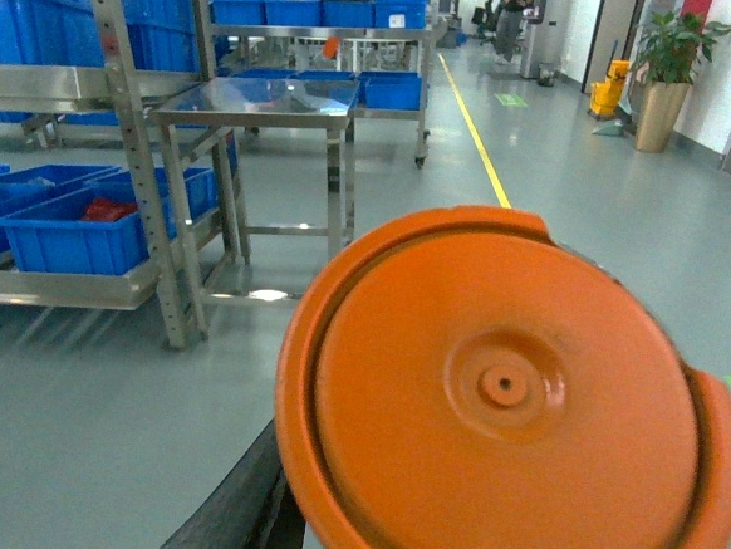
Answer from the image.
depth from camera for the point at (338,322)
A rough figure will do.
about 7 centimetres

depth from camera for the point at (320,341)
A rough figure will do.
about 7 centimetres

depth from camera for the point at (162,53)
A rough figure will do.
about 166 centimetres

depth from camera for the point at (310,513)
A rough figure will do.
about 7 centimetres

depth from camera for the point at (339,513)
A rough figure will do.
about 7 centimetres

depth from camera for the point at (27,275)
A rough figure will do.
about 143 centimetres

